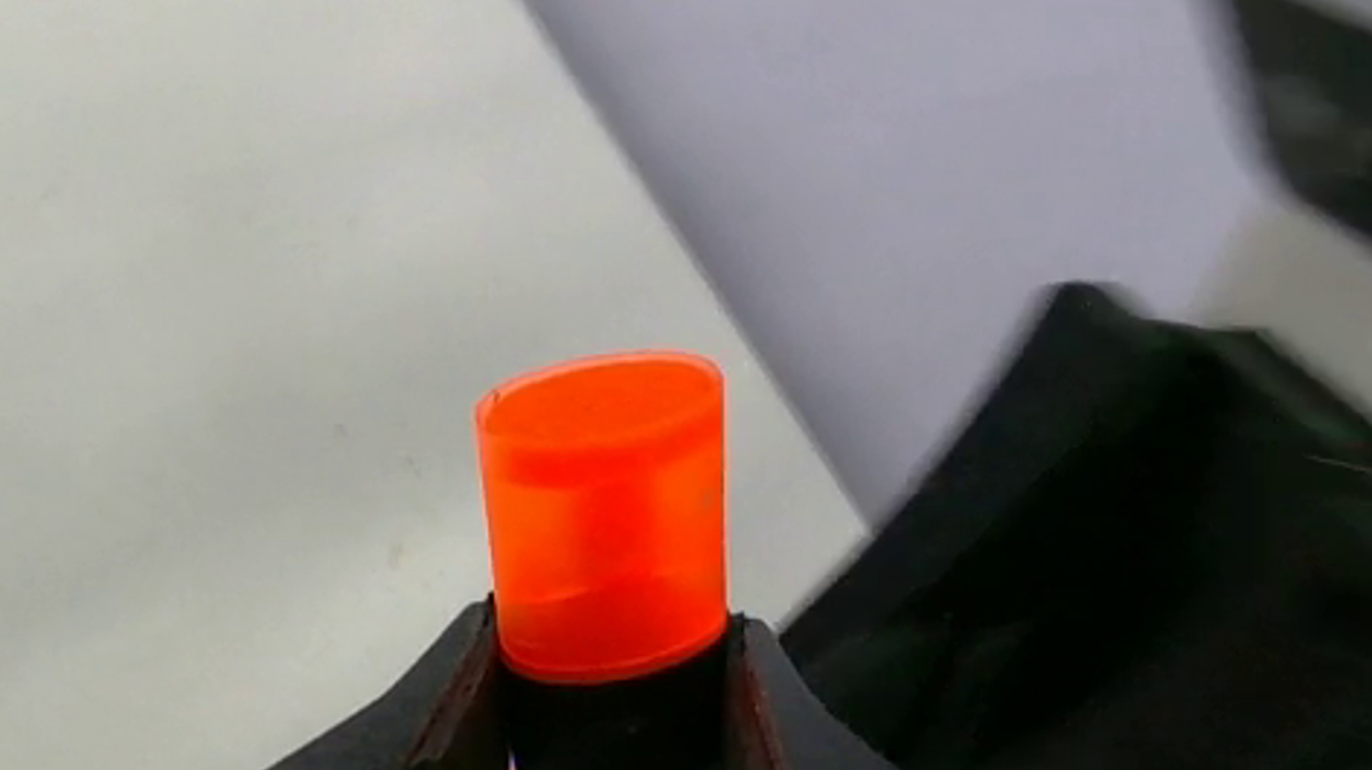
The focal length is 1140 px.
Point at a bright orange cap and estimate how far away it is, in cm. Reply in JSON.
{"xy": [600, 448], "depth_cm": 11.4}
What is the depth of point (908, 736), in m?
0.177
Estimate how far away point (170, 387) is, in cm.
49.6
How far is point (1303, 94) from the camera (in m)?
0.142
